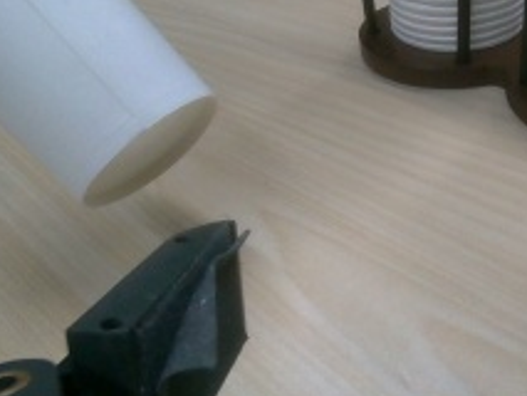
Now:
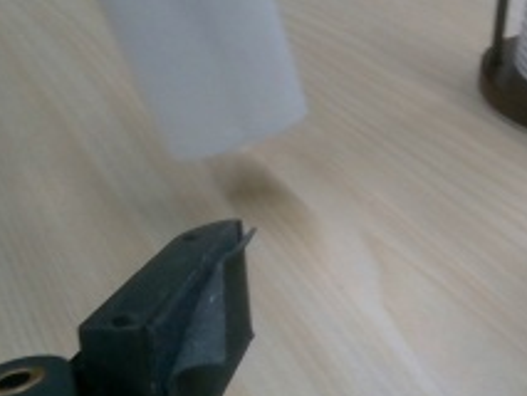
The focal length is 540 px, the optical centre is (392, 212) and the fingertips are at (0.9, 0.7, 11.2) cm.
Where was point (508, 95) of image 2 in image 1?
[388, 58]
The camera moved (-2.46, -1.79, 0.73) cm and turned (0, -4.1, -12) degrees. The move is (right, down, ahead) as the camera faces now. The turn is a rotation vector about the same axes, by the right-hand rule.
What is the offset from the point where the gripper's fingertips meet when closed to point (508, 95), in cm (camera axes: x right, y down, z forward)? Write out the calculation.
Match in image 1: (388, 58)
Lens distortion: small
Corrected for the turn = (388, 58) rotated by (0, 4.1, 12) degrees = (459, 64)
Parallax in x = 459 - 508 = -49 px
Pixels from centre = 459 - 392 = 67 px
Depth = (focal length * move right - pixels from centre * move ahead) / parallax = (540 * (-2.46) - 67 * 0.73) / (-49) = (-1328.4 - 48.91) / (-49) = -1377.31 / (-49) = 28.1 cm
Right of the camera = (x - centre x) * depth / focal length = (508 - 392) * 28.1 / 540 = 6.0 cm
Down from the camera = (y - centre y) * depth / focal length = (95 - 212) * 28.1 / 540 = -6.1 cm
From the fingertips = (right, down, depth) - fingertips = (6.0, -6.1, 28.1) - (0.9, 0.7, 11.2) = (5.1, -6.8, 16.9) cm
Between the fingers? no
